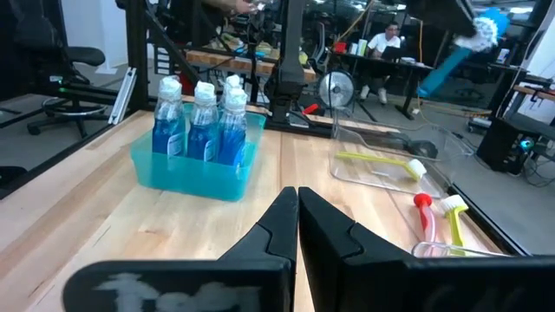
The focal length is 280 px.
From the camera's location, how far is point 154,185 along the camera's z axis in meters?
0.446

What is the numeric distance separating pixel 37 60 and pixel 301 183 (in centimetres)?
71.8

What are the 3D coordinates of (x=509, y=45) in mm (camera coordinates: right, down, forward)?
(3196, -1515, 3840)

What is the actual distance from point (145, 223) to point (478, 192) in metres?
2.904

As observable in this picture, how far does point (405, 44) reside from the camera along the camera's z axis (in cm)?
394.5

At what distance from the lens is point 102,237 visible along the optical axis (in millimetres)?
342

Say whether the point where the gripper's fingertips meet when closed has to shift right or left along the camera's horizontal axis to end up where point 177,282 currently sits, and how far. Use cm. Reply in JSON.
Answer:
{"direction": "left", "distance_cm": 2.3}

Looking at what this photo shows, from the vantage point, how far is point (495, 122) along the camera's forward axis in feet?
10.598

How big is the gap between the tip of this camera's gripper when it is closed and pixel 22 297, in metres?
0.316

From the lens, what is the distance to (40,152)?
1991 millimetres

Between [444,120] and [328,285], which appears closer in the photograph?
[328,285]

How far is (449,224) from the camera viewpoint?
47.4cm

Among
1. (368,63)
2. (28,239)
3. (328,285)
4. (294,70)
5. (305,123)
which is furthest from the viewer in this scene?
(368,63)

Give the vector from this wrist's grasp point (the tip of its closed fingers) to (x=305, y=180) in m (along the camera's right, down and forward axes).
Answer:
(0.045, 0.029, 0.435)

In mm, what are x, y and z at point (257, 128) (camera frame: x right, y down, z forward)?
(-44, -62, 646)

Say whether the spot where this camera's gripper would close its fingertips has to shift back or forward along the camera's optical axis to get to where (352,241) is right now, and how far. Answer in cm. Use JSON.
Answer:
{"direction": "back", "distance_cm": 4.3}

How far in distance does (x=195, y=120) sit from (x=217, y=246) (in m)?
0.176

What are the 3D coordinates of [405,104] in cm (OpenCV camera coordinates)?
(208.8, -83.4, 456.6)

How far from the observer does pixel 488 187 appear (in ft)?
8.648

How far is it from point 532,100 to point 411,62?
4.799ft

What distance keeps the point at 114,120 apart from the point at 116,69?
365.5 centimetres

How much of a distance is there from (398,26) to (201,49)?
3.181m

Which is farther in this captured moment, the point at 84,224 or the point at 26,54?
the point at 26,54

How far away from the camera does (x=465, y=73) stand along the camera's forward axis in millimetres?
4374

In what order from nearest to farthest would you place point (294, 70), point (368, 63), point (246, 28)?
point (294, 70) → point (246, 28) → point (368, 63)

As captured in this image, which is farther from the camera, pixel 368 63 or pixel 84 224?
pixel 368 63

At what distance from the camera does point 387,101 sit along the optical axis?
179.76 inches
